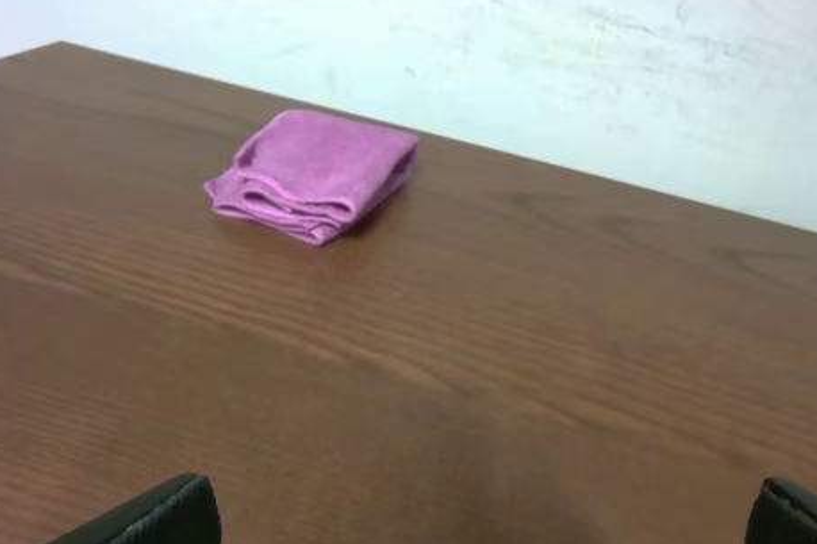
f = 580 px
How far apart sideways are the gripper tips and the purple cloth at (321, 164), and in what direction?
Answer:
To line the gripper up with the purple cloth, it needs to move 120 millimetres to the left.
What's the approach distance from the fingertips to the purple cloth?
Answer:
For the fingertips to be even with the purple cloth, the arm must advance 372 millimetres.
